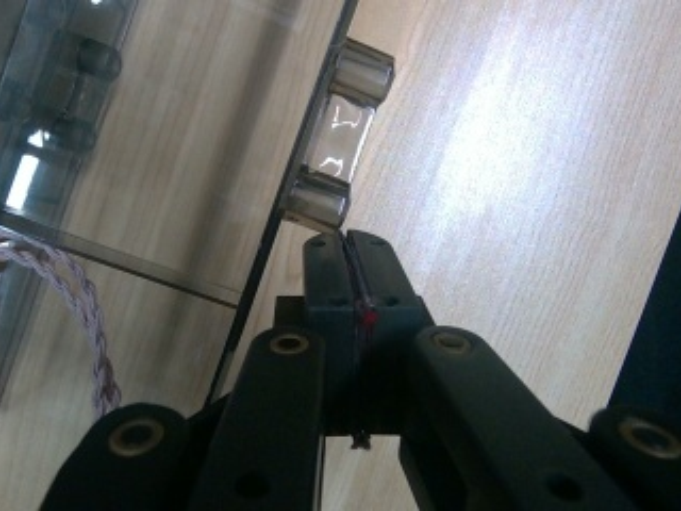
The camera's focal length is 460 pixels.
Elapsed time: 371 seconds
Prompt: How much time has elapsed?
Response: 371 seconds

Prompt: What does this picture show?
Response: A closed black robot gripper reaches over a light wood-grain surface beside a clear, smoky plastic object with a handle-like part, with a twisted cable at the left.

Prompt: Estimate how far from the lens the point at pixel 115,137 is. Answer in centimetres. Leave out the unit.
Response: 16

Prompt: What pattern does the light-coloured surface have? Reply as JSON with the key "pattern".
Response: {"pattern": "wood grain"}

